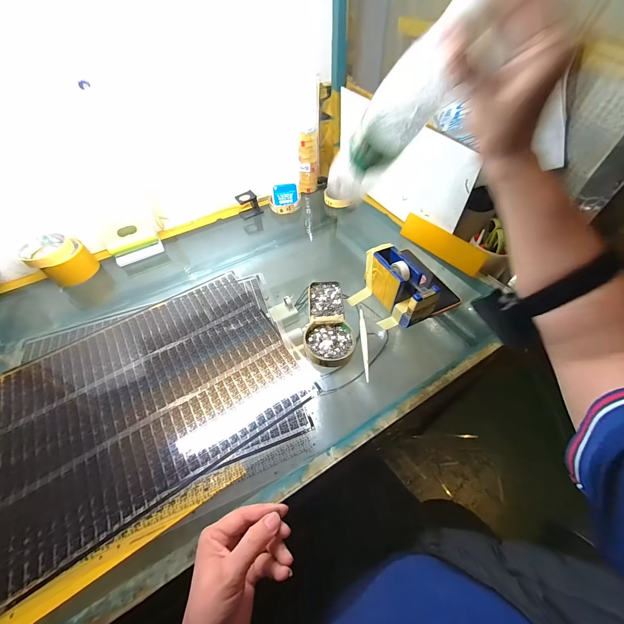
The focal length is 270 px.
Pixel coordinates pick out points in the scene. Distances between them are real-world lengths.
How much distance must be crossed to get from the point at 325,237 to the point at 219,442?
788mm

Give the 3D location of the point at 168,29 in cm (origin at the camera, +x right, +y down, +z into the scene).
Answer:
(-29.9, -58.9, 56.8)

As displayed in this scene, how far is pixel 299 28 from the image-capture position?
23.57 inches

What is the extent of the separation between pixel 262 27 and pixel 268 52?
39mm

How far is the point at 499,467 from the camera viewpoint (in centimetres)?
103.9

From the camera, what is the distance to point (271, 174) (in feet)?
2.486

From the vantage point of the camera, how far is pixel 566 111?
41.9cm

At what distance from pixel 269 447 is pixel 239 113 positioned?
0.774m

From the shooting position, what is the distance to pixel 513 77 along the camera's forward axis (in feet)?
0.655

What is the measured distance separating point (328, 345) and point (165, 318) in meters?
0.310

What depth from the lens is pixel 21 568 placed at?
0.297 metres

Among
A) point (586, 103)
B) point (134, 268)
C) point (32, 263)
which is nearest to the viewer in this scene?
point (586, 103)

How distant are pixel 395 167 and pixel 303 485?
650 mm

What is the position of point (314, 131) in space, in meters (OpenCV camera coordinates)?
(0.006, -0.445, 0.671)

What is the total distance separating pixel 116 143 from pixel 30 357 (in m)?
0.484

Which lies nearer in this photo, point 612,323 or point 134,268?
point 612,323

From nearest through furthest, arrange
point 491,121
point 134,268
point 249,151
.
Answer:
point 491,121, point 134,268, point 249,151

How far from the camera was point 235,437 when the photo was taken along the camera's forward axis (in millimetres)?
367

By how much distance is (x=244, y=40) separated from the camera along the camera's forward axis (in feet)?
1.995

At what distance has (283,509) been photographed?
27.1 centimetres

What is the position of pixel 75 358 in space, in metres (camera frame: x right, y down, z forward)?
(-0.401, 0.079, 0.461)

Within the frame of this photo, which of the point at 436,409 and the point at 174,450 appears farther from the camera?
the point at 436,409

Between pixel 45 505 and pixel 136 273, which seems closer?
pixel 45 505
